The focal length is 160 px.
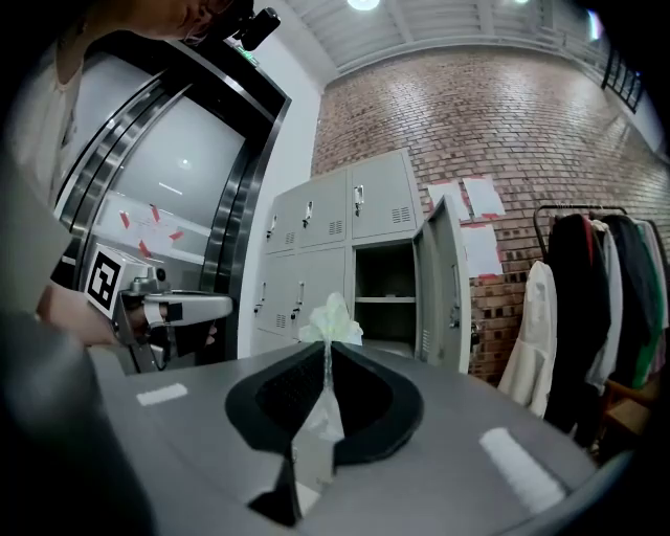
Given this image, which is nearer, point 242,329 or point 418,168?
point 242,329

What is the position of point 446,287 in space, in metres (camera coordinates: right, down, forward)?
(0.262, 0.051, 0.324)

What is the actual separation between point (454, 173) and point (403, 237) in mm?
834

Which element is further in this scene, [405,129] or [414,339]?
[405,129]

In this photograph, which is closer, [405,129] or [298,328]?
[298,328]

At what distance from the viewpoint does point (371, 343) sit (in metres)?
0.673

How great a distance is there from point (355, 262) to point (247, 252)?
25.69 inches

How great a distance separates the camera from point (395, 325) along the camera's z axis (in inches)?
32.05

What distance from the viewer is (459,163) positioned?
32.82 inches

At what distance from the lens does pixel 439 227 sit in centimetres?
35.3

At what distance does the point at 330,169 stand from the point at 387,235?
1174mm

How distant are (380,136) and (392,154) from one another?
34.51 inches

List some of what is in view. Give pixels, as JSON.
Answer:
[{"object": "brick wall", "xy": [501, 115]}]

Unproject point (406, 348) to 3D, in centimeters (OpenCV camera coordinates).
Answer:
(30.2, 34.6, 58.7)

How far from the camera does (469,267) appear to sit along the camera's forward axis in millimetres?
728

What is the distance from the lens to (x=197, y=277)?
2.516 ft

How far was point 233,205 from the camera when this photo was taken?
3.165 feet

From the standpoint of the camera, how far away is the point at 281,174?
1154 millimetres
